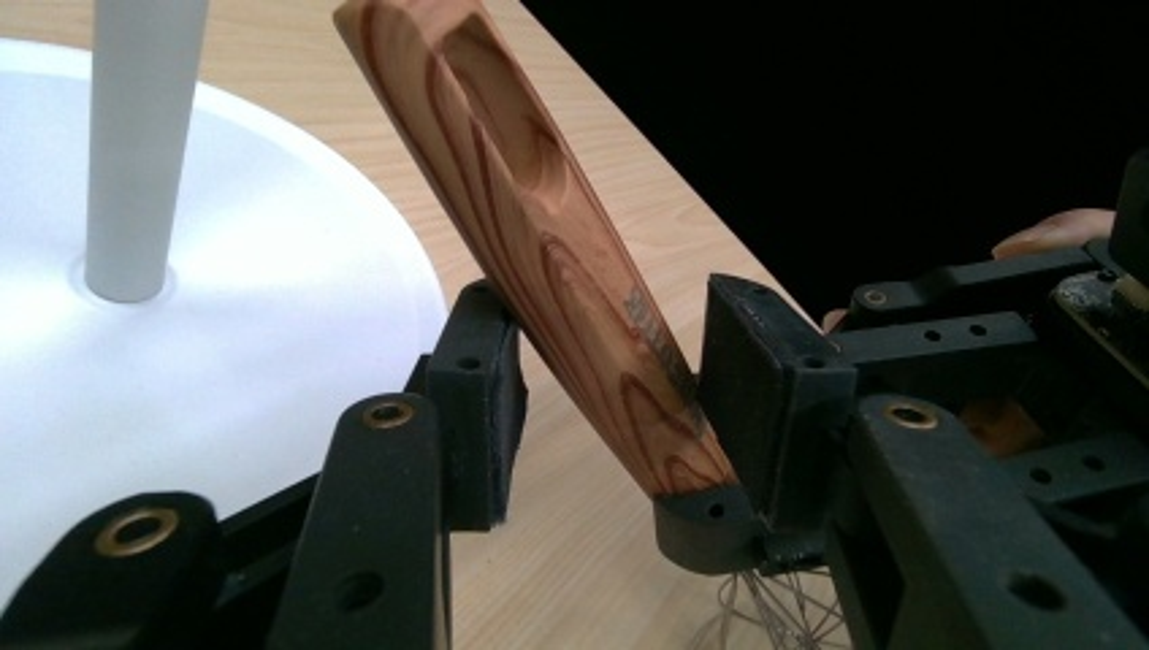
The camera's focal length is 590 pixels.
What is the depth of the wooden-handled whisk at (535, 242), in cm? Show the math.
Physical size ~ 2.1 cm
Edges: (485, 273), (599, 205)
Apparent size = sqrt((599 - 485)**2 + (273 - 205)**2) = 133 px
Distance from the camera = focal length * physical size / apparent size = 590 * 2.1 / 133 = 9.3 cm
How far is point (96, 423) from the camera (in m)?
0.15
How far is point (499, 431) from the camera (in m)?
0.08
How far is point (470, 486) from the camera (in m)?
0.08
